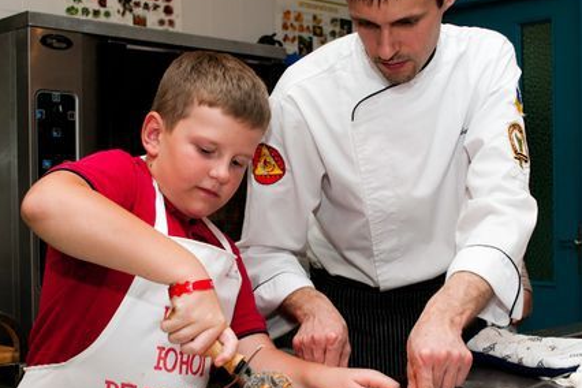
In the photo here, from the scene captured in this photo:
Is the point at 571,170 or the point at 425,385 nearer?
the point at 425,385

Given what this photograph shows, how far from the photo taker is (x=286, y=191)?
1685mm

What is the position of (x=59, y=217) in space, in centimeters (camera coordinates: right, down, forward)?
(-31, 3, 118)

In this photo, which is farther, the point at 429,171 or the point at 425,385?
the point at 429,171

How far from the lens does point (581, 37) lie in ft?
13.1

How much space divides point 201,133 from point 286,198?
0.34 metres

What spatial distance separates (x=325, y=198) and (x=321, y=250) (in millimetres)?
118

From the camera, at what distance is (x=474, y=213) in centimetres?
150

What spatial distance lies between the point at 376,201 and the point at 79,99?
119 centimetres

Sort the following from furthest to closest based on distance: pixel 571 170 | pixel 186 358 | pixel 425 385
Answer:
pixel 571 170 → pixel 186 358 → pixel 425 385

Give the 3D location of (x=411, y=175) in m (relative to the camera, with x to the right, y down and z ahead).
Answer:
(0.24, -0.04, 1.67)

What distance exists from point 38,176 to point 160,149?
110 cm

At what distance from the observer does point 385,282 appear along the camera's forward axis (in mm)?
1703

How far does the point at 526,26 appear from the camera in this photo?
4320mm

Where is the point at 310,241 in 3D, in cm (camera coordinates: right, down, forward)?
(4, 10, 185)

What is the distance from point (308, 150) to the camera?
1.70m

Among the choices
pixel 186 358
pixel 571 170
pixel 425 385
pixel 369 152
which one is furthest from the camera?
pixel 571 170

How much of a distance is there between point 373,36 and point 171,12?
98.7 inches

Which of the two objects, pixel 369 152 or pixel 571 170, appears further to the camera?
pixel 571 170

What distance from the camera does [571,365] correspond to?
1.36 meters

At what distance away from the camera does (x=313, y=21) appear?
447cm

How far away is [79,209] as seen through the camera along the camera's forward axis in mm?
1168

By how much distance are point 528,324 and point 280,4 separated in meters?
2.03
